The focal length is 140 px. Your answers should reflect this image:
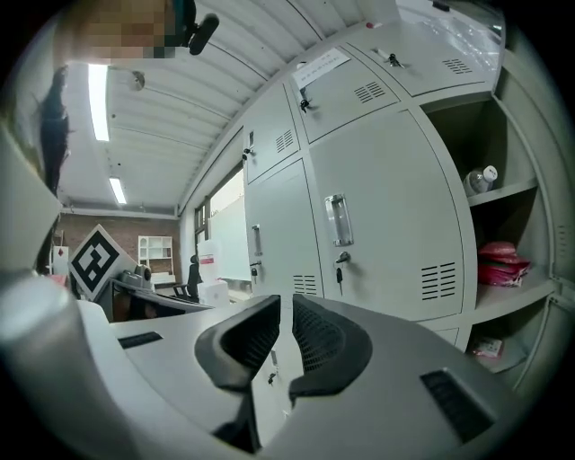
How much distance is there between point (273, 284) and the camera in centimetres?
40.8

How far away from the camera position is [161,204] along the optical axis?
3265 mm

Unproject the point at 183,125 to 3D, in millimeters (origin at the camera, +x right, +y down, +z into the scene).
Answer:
(-1420, -1428, 1363)

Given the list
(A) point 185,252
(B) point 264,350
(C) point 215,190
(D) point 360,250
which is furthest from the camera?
(A) point 185,252

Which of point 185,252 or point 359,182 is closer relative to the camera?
point 359,182

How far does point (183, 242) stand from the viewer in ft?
10.80

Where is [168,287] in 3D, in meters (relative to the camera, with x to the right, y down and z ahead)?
(-3.481, 1.808, 3.110)

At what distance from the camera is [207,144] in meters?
1.86

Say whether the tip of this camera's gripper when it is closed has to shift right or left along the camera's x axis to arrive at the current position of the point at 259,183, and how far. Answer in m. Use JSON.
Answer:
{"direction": "left", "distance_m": 0.089}

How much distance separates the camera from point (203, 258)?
142.5 centimetres

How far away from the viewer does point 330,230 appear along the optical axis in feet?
0.94

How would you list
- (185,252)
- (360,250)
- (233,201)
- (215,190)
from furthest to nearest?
1. (185,252)
2. (215,190)
3. (233,201)
4. (360,250)

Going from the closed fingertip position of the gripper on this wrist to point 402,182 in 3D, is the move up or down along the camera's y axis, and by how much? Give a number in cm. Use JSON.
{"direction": "up", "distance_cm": 13.7}

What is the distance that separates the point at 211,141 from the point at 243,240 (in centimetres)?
168.9

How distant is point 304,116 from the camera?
36.0 centimetres

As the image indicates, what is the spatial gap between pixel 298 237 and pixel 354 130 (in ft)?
0.99

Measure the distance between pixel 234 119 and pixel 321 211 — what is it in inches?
76.95

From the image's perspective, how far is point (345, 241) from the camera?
0.26 m

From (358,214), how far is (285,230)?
20.3 centimetres

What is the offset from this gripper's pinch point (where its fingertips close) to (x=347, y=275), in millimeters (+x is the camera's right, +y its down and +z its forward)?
(135, 46, 151)

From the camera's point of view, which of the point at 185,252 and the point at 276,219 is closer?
the point at 276,219

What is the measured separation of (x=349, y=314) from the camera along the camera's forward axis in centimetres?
6.9

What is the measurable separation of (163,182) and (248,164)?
3324 mm

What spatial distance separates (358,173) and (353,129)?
0.12 metres

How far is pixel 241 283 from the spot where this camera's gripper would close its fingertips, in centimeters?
222.7

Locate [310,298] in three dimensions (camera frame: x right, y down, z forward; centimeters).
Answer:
(1.9, 5.4, 9.4)
